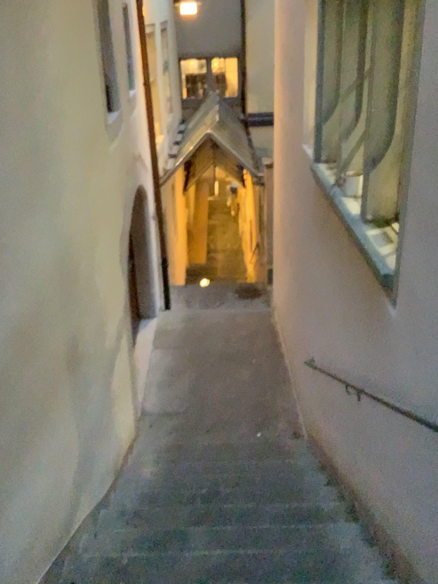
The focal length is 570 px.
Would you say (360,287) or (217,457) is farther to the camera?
(217,457)

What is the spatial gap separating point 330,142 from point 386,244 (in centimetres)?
145

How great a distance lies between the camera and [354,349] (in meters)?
3.42

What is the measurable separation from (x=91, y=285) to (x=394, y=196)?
1.90 metres

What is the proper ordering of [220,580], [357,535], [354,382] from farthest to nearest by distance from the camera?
[354,382] → [357,535] → [220,580]

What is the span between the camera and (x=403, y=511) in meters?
2.59

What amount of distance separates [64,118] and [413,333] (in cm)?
207

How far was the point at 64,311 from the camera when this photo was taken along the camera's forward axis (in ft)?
9.63

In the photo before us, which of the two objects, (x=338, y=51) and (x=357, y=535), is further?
(x=338, y=51)

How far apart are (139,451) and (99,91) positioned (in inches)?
118

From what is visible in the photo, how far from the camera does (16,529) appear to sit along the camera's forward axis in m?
2.21

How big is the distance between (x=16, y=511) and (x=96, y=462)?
1456 mm

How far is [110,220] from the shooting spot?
14.5 ft

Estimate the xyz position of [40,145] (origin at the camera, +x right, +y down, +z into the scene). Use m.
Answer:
(-0.81, -0.66, 2.56)

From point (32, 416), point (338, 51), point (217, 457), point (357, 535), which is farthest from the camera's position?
point (217, 457)

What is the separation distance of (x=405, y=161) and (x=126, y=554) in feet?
7.61

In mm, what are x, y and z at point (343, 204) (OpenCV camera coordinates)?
(801, -561, 3654)

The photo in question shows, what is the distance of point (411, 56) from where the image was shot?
2.66 meters

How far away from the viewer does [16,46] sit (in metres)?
2.26

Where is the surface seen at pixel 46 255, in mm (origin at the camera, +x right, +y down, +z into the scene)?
(-794, -167, 2615)

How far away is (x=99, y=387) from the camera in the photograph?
3805 mm

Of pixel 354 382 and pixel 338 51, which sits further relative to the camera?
pixel 338 51

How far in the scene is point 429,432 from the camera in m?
2.36
